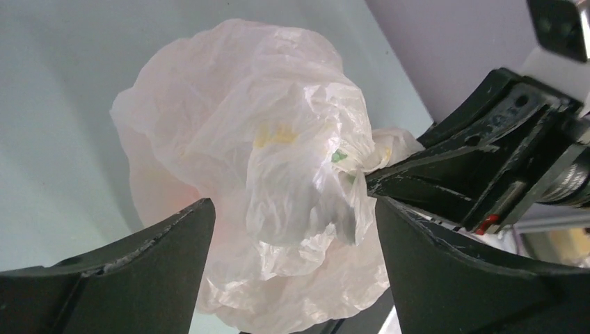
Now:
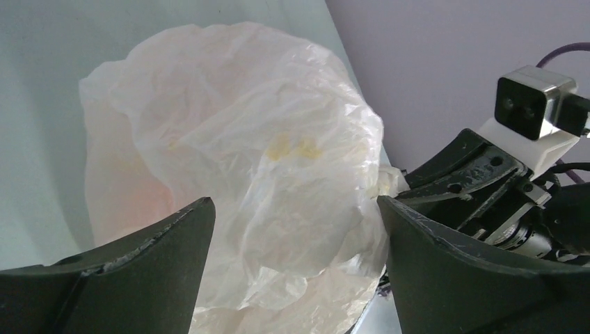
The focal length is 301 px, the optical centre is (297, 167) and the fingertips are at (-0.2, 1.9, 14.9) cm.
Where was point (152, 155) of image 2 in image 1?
[172, 165]
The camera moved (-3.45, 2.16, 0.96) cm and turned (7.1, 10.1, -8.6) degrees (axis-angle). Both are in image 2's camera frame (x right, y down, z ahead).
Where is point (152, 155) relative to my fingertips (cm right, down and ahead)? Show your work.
Match in image 1: (172, 165)
Lens distortion: small
Corrected for the turn = (172, 165) rotated by (-7.1, -10.1, 8.6) degrees = (103, 179)
Shift in x = 103 - 152 = -49 px
Pixels from centre = 103 - 297 = -194 px
Depth = (focal length × move right - pixels from centre × move ahead) / shift = (301 × (-3.45) - (-194) × 0.96) / (-49) = (-1038.45 - (-186.24)) / (-49) = -852.21 / (-49) = 17.4 cm
Right of the camera = (x - centre x) × depth / focal length = (152 - 297) × 17.4 / 301 = -8.4 cm
Down from the camera = (y - centre y) × depth / focal length = (155 - 167) × 17.4 / 301 = -0.7 cm
From the fingertips = (right, down, depth) - fingertips = (-8.4, -0.7, 17.4) - (-0.2, 1.9, 14.9) = (-8.2, -2.6, 2.5) cm
Is that point where the fingertips would close? no
